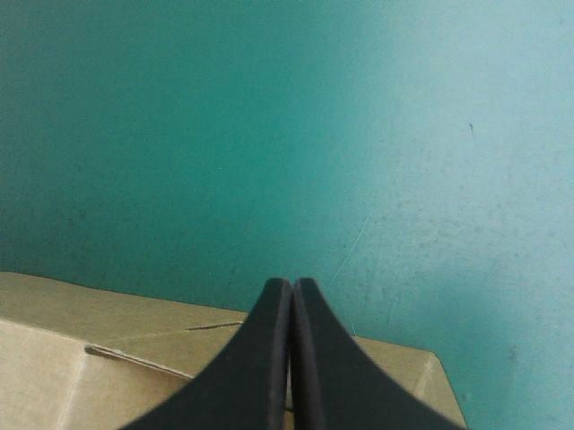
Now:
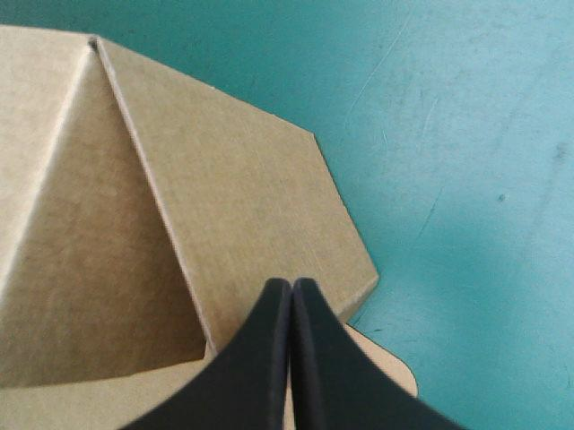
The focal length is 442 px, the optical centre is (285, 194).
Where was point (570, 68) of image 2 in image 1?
[511, 276]
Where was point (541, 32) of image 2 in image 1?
[481, 242]
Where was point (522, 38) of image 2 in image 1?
[465, 247]
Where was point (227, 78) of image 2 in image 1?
[210, 266]
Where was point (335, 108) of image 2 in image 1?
hidden
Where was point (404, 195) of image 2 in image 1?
hidden
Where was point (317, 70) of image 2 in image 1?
[291, 263]
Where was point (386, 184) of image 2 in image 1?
hidden
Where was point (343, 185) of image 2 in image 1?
hidden
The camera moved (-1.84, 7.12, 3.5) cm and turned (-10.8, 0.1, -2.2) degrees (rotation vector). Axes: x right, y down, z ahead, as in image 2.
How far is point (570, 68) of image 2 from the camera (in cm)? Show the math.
Match in image 1: (511, 276)
Lens distortion: small
With the camera's turn undone = (511, 276) rotated by (10.8, -0.1, 2.2) degrees = (504, 200)
Shift in y = 200 - 68 = 132 px
Pixels from centre = 200 - 194 = 6 px
Depth = (focal length * move down - pixels from centre * move ahead) / shift = (442 * 7.12 - 6 * 3.5) / 132 = (3147.04 - 21) / 132 = 3126.04 / 132 = 23.7 cm
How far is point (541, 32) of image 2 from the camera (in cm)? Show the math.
Match in image 1: (481, 242)
Lens distortion: small
With the camera's turn undone = (481, 242) rotated by (10.8, -0.1, 2.2) degrees = (479, 166)
Shift in y = 166 - 32 = 134 px
Pixels from centre = 166 - 194 = -28 px
Depth = (focal length * move down - pixels from centre * move ahead) / shift = (442 * 7.12 - (-28) * 3.5) / 134 = (3147.04 - (-98)) / 134 = 3245.04 / 134 = 24.2 cm
